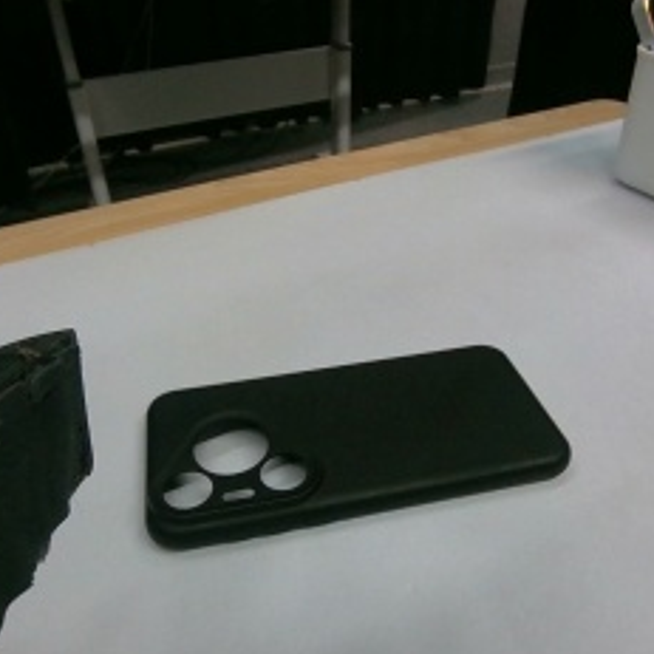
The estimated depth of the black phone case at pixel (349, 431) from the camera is 25 centimetres.
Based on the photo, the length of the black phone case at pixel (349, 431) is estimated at 16 centimetres.
